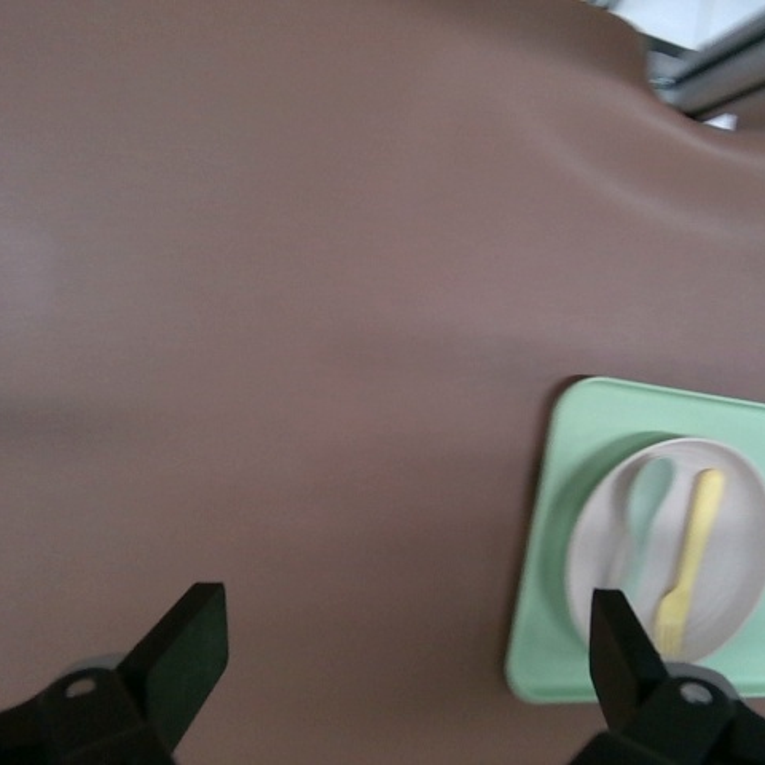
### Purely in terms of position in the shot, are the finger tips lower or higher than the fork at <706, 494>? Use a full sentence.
In the shot, the finger tips appear lower than the fork at <706, 494>.

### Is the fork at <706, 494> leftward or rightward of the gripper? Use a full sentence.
To bring the tool in line with the fork at <706, 494>, nudge it right.

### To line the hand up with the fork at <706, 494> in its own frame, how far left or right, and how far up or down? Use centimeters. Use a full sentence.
The in-plane displacement from the gripper axis to the fork at <706, 494> amounts to 22 centimeters right and 5 centimeters down.

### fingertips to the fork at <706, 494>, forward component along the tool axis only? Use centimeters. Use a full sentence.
Counting only the direction the gripper points, the fork at <706, 494> is ahead of the jaw tips by 34 centimeters.

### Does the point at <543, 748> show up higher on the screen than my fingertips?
No.

